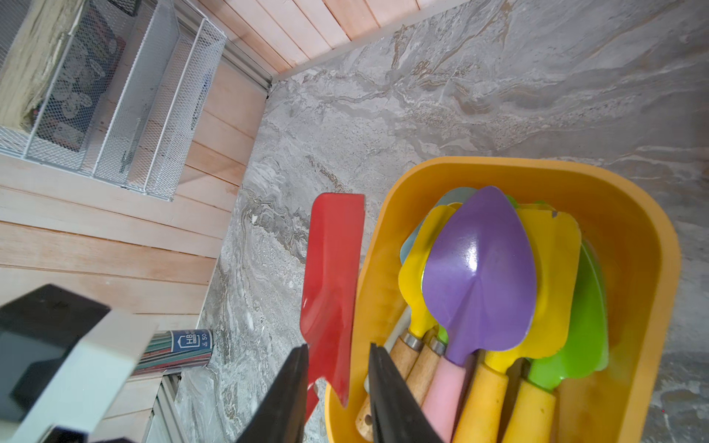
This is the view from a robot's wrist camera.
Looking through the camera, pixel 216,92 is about 58.9 cm away.
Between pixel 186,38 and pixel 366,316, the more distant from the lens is pixel 186,38.
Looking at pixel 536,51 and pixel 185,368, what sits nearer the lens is pixel 536,51.
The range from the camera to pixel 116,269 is 50.5 cm.
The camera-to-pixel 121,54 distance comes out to 44.8 cm.
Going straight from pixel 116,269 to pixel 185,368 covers 24.1 cm.
